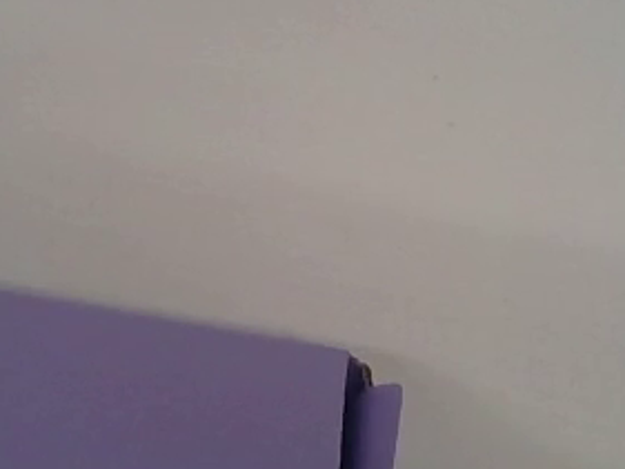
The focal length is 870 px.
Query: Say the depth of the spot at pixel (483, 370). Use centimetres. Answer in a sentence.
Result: From the viewpoint of this photo, the spot at pixel (483, 370) is 20 centimetres away.
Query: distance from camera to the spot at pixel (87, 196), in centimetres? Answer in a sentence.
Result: From where the picture was taken, the spot at pixel (87, 196) is about 23 centimetres away.
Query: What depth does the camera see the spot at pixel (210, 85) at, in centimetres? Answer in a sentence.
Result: The spot at pixel (210, 85) has a depth from the camera of 26 centimetres.
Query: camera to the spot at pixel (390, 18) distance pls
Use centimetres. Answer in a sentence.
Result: Relative to the camera, the spot at pixel (390, 18) sits at a depth of 28 centimetres.
